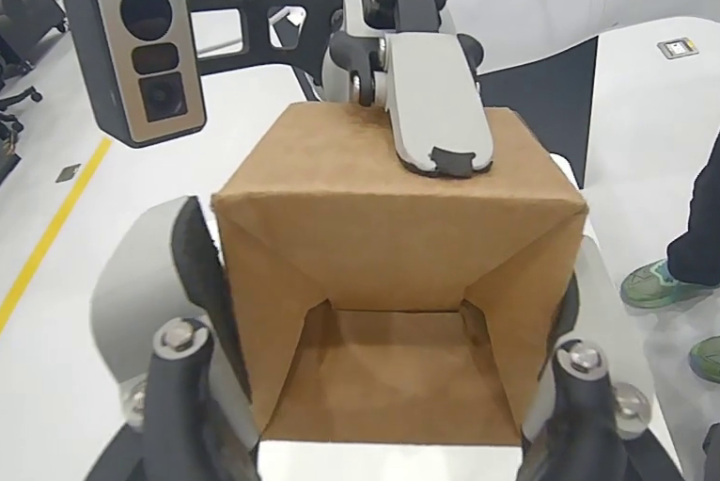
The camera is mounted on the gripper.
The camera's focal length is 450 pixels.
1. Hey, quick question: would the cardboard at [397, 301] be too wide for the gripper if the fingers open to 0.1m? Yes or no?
No.
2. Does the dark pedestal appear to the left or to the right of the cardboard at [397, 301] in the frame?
right
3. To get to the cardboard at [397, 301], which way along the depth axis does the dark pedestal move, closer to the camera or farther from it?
closer
